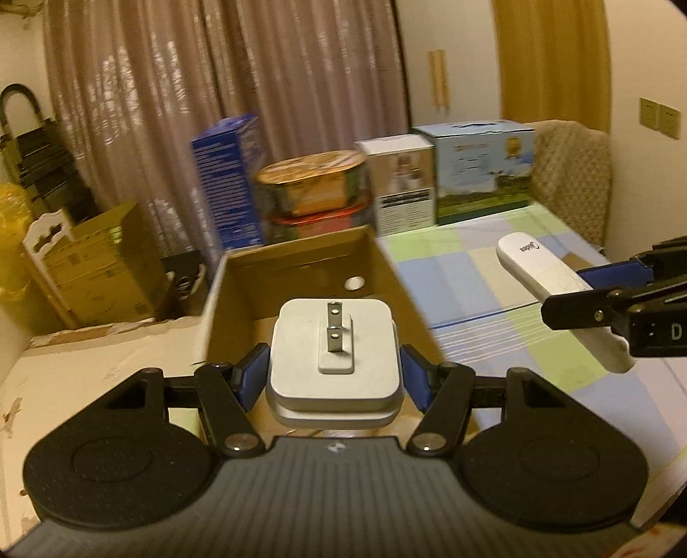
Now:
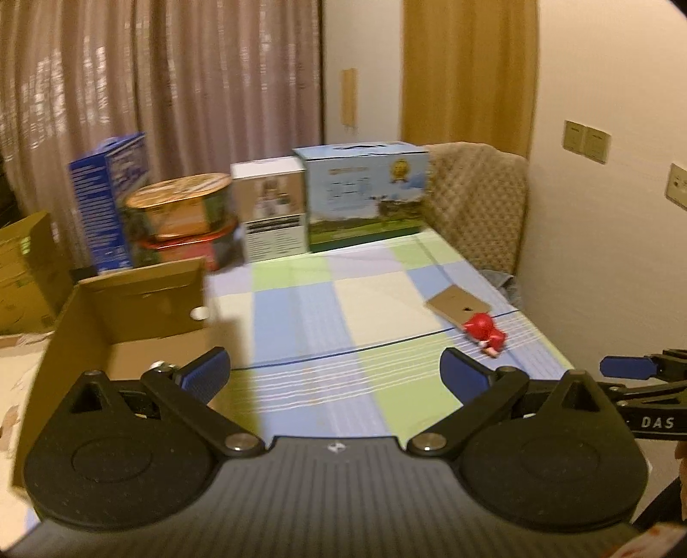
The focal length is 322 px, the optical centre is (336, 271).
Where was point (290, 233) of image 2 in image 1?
[420, 207]
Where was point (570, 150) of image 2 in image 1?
[647, 127]
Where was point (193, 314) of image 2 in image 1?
[347, 285]
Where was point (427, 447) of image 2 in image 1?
on the gripper
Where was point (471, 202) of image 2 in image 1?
[566, 177]
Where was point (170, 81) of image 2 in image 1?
[251, 69]
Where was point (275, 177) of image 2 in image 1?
[408, 153]
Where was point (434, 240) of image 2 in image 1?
[543, 212]
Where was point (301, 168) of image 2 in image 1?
[429, 144]
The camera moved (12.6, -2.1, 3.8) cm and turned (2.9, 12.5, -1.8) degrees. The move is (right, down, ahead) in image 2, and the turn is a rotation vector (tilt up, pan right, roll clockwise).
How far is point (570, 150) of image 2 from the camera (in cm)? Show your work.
Same point in image 1: (647, 127)
Lens distortion: too large to triangulate
Depth ≈ 72.3 cm
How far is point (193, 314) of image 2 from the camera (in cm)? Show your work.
Same point in image 1: (347, 285)
Lens distortion: too large to triangulate
Depth ≈ 45.3 cm
